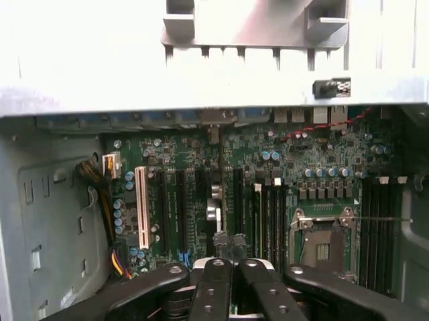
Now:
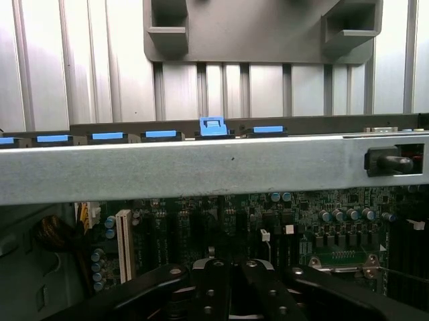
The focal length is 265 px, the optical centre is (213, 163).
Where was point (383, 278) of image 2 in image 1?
[356, 227]
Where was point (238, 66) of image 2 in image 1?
[236, 49]
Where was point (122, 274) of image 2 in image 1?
[139, 220]
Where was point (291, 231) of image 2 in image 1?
[279, 183]
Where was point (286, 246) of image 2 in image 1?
[275, 198]
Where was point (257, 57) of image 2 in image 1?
[251, 42]
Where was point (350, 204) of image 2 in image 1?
[329, 164]
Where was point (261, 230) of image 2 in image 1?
[254, 183]
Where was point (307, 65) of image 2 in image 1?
[293, 48]
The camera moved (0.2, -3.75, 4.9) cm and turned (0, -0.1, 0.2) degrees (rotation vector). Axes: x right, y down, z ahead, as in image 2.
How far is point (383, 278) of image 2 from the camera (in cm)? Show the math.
Match in image 1: (356, 227)
Lens distortion: small
Corrected for the turn = (356, 227) rotated by (0, 0.1, -0.2) degrees = (357, 227)
Disparity in y = 227 − 278 = -51 px
Pixels from centre = 227 − 163 = 64 px
Depth = (focal length × move down − pixels from centre × move ahead) ÷ disparity = (265 × (-3.75) − 64 × 4.9) ÷ (-51) = (-993.75 − 313.6) ÷ (-51) = -1307.35 ÷ (-51) = 25.6 cm
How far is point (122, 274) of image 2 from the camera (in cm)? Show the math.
Match in image 1: (139, 220)
Lens distortion: small
Corrected for the turn = (139, 220) rotated by (0, 0.1, -0.2) degrees = (140, 220)
Disparity in y = 220 − 274 = -54 px
Pixels from centre = 220 − 163 = 57 px
Depth = (focal length × move down − pixels from centre × move ahead) ÷ disparity = (265 × (-3.75) − 57 × 4.9) ÷ (-54) = (-993.75 − 279.3) ÷ (-54) = -1273.05 ÷ (-54) = 23.6 cm
